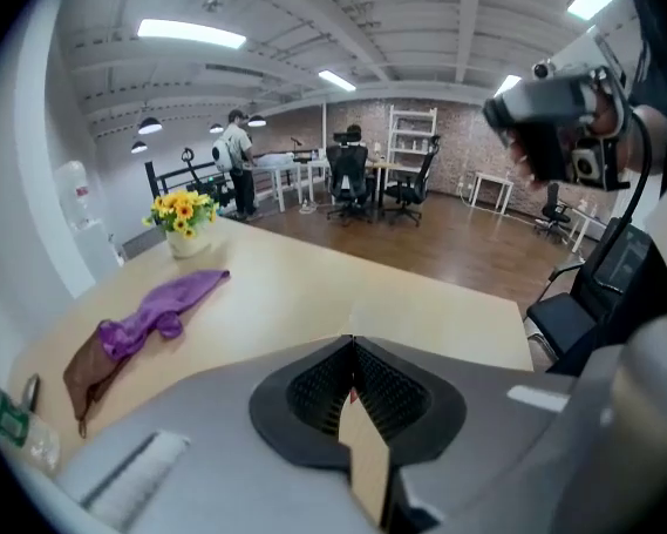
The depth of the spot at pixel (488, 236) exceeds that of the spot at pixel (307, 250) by 6 feet.
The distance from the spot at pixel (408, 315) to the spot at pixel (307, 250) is 1 foot.
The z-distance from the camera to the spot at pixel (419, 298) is 1 foot.
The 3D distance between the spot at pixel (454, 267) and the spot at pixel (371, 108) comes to 15 feet.
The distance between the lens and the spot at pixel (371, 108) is 11 feet.
